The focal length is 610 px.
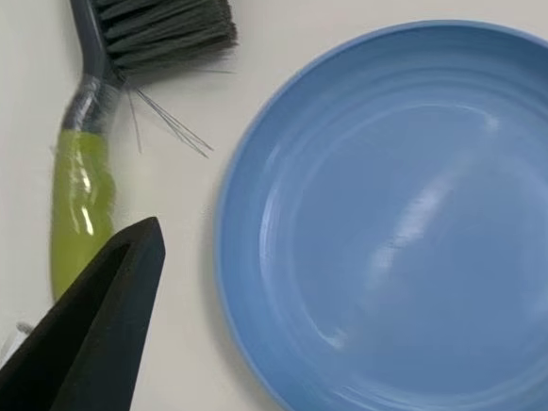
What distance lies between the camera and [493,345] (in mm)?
261

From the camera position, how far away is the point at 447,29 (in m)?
0.278

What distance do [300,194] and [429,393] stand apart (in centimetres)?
11.1

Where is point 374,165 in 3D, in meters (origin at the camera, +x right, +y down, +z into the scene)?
(0.049, -0.019, 0.291)

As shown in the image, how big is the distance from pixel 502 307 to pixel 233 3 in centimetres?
21.4

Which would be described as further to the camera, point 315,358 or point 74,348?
point 315,358

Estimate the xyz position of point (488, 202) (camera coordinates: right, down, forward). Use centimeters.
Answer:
(10.0, -0.2, 27.6)

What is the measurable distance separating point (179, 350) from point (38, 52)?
0.189 metres

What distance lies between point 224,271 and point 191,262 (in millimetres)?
40

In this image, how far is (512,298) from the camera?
26.4 cm

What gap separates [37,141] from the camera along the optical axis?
1.155 ft

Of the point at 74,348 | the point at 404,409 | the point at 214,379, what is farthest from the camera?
the point at 214,379

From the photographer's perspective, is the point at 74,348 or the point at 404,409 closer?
the point at 74,348

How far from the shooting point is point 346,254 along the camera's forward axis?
285 mm

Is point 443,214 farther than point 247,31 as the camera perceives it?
No

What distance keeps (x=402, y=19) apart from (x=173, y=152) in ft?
0.449

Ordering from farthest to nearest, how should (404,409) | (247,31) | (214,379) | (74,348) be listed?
1. (247,31)
2. (214,379)
3. (404,409)
4. (74,348)

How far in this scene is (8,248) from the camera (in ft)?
1.115

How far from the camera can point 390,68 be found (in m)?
0.291

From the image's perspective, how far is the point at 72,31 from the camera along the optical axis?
364mm

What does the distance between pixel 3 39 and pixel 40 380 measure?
33.2 cm

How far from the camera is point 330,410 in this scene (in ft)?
0.841

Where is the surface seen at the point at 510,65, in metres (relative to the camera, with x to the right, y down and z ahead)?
(0.110, -0.065, 0.277)
